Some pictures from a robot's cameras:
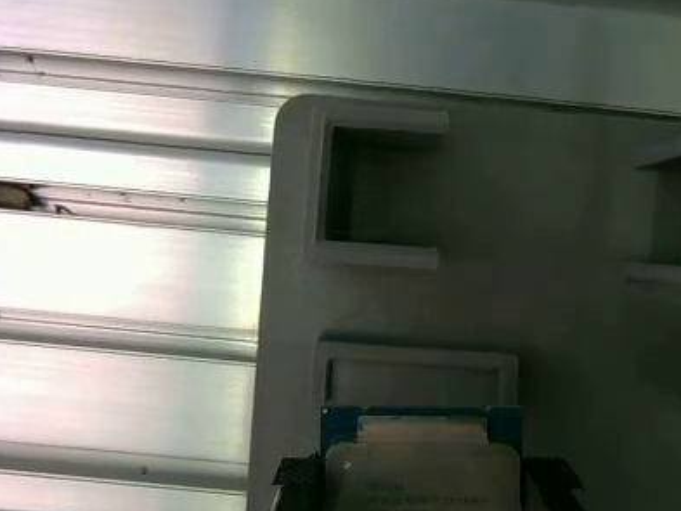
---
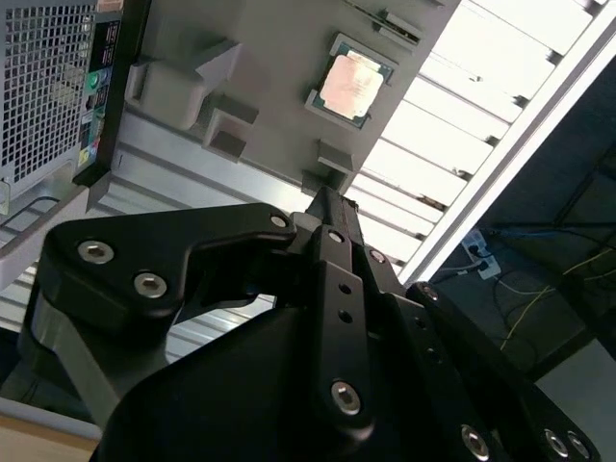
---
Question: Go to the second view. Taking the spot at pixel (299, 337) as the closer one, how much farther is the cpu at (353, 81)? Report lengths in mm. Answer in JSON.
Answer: {"result_mm": 228}

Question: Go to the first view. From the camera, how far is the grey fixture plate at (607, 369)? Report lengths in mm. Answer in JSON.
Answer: {"result_mm": 203}

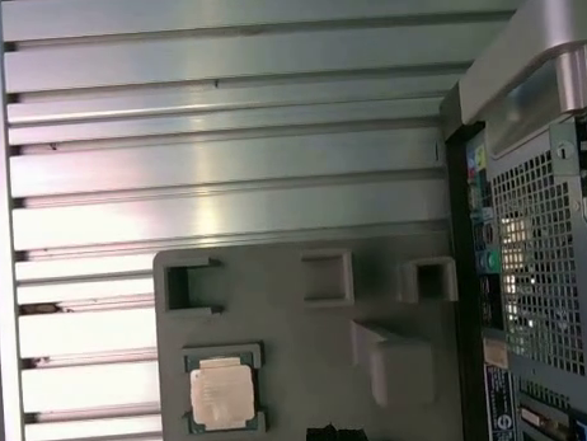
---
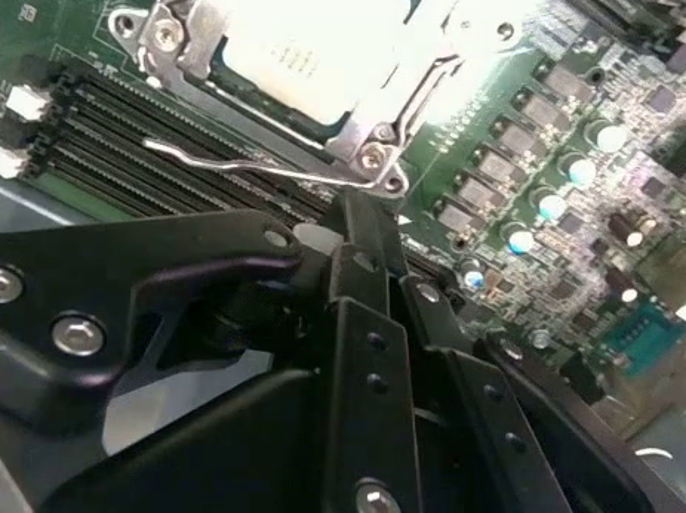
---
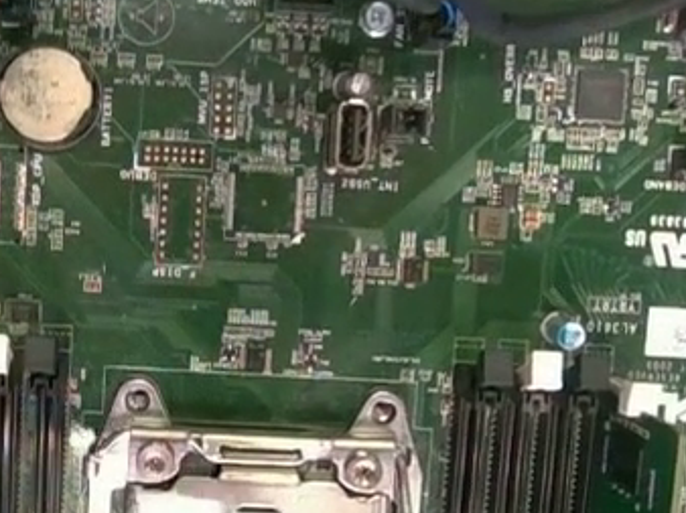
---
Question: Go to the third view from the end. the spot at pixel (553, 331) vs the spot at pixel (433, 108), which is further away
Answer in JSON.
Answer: {"result": "spot at pixel (433, 108)"}

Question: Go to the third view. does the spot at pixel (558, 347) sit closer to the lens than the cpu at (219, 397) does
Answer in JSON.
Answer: {"result": true}

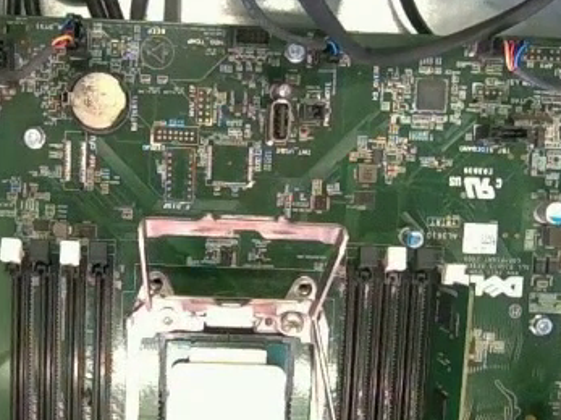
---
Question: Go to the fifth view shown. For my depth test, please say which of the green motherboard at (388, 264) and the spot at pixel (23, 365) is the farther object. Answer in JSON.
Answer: {"result": "green motherboard at (388, 264)"}

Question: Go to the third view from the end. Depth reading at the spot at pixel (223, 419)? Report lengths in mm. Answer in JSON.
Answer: {"result_mm": 73}

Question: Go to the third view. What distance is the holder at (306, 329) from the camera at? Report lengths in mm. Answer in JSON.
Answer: {"result_mm": 361}

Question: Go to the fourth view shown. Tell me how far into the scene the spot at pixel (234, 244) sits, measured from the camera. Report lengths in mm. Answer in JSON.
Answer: {"result_mm": 103}

